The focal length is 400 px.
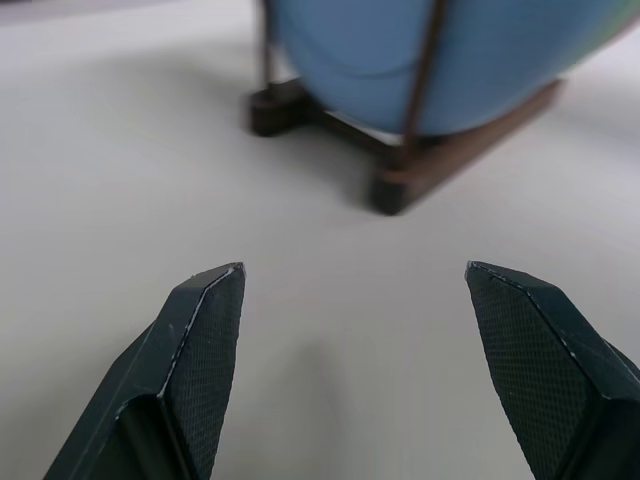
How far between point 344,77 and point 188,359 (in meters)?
0.148

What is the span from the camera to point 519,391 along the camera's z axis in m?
0.077

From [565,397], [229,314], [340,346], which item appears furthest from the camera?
[340,346]

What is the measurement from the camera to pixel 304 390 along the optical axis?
0.386ft

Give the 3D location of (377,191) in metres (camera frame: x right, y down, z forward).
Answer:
(0.027, -0.024, 0.189)

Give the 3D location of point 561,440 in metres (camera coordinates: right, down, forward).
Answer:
(0.040, 0.033, 0.065)

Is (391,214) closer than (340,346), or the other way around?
(340,346)

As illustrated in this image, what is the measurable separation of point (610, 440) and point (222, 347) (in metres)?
0.069

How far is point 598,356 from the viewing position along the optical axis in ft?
0.204

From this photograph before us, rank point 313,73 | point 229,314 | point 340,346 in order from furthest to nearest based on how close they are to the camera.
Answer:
point 313,73 > point 340,346 > point 229,314

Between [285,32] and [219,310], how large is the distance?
15.4 centimetres

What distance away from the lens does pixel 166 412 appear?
5.8cm

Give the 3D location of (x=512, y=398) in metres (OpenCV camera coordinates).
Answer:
(0.039, 0.032, 0.080)

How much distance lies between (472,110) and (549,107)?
0.574ft

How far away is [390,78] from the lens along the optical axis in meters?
0.160

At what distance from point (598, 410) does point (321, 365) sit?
81 mm

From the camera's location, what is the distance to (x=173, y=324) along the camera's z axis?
0.068 m

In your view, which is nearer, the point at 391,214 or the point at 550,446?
the point at 550,446

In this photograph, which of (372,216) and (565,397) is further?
(372,216)

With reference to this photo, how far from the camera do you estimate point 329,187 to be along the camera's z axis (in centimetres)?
20.9

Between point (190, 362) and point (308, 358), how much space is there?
0.066 meters

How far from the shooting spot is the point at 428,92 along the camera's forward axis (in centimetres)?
15.5

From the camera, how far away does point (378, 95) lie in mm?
169
